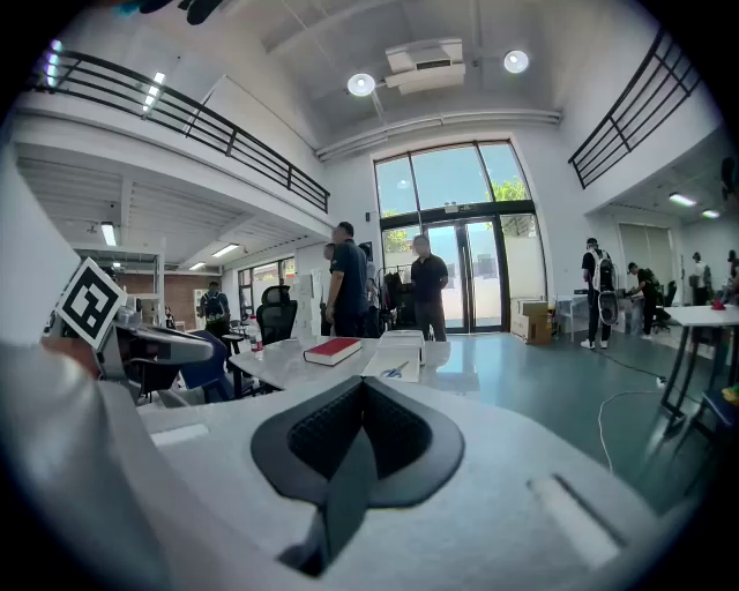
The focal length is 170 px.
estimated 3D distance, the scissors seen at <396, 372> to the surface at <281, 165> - 3.78 m.
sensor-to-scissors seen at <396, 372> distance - 0.58 m.
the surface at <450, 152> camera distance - 3.16 m.
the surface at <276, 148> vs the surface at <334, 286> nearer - The surface at <334, 286>.
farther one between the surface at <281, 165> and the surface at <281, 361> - The surface at <281, 165>.
